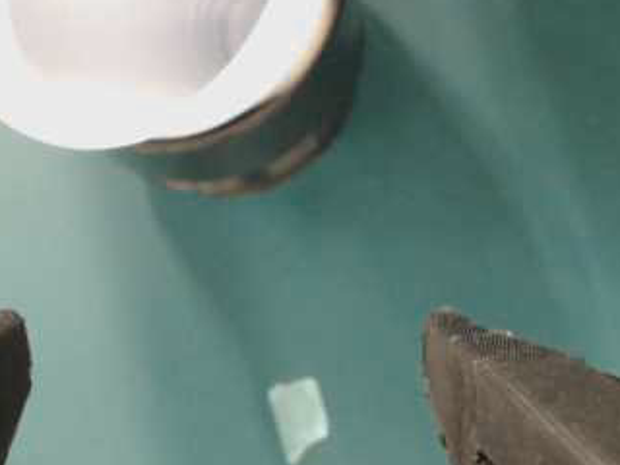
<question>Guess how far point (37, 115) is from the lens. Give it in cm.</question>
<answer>Point (37, 115) has a depth from the camera of 23.4 centimeters.</answer>
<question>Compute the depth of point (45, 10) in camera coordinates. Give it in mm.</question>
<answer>In camera coordinates, point (45, 10) has a depth of 259 millimeters.</answer>
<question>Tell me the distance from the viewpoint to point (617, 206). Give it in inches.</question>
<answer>In this image, the depth of point (617, 206) is roughly 12.0 inches.</answer>
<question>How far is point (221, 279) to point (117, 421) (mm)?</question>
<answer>Going straight from point (221, 279) to point (117, 421) covers 44 millimeters.</answer>
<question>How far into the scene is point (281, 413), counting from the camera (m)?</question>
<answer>The camera sees point (281, 413) at a depth of 0.307 meters.</answer>
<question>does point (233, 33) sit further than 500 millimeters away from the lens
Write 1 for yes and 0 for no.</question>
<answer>0</answer>
